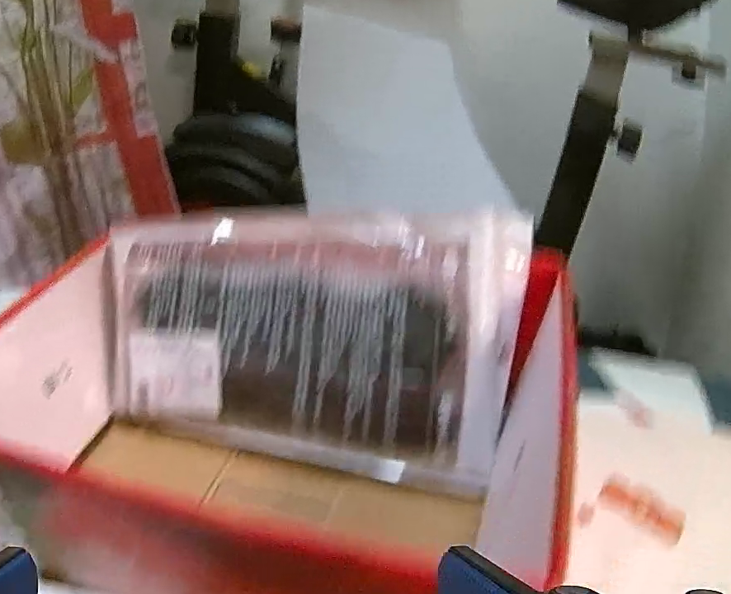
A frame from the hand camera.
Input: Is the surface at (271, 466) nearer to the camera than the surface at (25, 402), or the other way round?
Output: surface at (25, 402)
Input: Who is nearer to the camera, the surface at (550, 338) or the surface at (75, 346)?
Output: surface at (550, 338)
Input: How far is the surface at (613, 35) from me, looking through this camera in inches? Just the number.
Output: 30.7
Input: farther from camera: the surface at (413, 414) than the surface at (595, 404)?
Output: Nope
